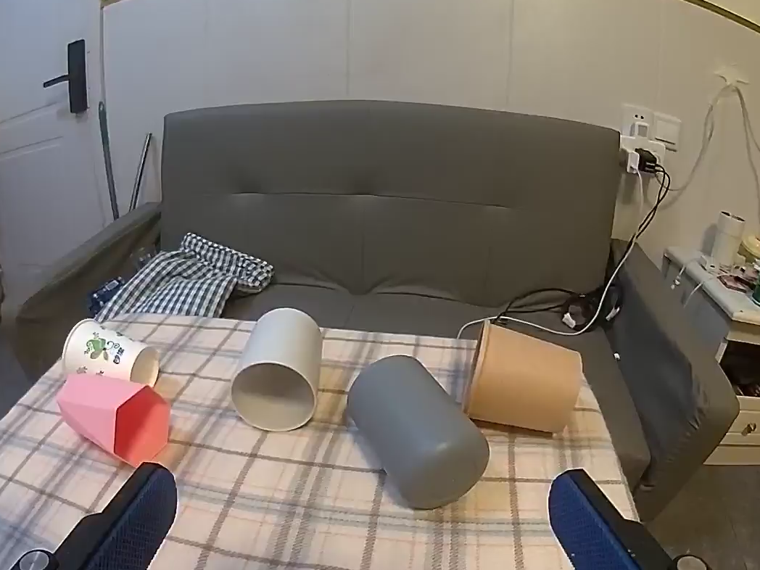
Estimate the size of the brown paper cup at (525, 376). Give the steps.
Physical size ≈ 7.6 cm
Edge pixels: (511, 426), (537, 338)
Size in pixels = sqrt((537 - 511)^2 + (426 - 338)^2) = 92 px
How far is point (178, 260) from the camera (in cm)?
100.7
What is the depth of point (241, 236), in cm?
108.7
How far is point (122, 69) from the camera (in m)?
1.04
